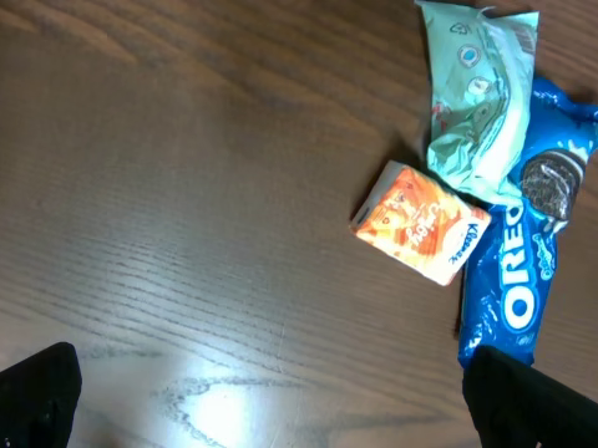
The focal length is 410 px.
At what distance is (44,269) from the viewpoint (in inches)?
9.99

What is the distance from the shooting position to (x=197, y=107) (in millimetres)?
252

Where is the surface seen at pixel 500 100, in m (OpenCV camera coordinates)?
(0.111, -0.069, 0.232)

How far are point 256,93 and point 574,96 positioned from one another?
0.217 meters

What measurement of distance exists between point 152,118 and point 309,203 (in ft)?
0.376

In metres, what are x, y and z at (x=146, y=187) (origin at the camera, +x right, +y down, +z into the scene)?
(-0.099, -0.024, 0.255)

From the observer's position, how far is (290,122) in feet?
0.859

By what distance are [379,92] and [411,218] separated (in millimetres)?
85

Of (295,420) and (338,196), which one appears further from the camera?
(295,420)

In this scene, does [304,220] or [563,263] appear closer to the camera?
[304,220]

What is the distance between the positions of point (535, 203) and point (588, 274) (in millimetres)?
96

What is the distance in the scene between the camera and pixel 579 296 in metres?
0.314

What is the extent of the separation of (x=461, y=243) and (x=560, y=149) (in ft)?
0.262

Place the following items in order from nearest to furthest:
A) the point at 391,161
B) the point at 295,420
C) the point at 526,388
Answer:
the point at 526,388 < the point at 391,161 < the point at 295,420

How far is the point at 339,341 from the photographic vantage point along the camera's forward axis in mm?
292

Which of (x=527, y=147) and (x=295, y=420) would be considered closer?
(x=527, y=147)

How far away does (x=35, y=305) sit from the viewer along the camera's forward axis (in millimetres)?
257

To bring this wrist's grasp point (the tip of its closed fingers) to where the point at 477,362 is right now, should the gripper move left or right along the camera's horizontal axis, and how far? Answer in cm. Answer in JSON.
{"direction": "right", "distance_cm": 4.8}

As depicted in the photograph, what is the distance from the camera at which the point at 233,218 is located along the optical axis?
26.6 centimetres

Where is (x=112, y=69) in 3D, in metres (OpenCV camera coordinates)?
(-0.115, -0.096, 0.240)

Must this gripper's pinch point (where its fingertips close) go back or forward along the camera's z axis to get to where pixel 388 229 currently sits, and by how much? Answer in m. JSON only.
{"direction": "forward", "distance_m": 0.158}

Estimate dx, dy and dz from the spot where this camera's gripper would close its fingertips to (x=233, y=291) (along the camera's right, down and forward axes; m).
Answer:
(-0.037, 0.013, 0.180)

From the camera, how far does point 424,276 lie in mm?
293

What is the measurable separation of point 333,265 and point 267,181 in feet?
0.243

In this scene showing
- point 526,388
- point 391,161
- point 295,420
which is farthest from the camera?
point 295,420

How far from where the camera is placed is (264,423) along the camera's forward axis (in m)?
0.295

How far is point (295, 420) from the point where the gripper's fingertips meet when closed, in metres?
0.231
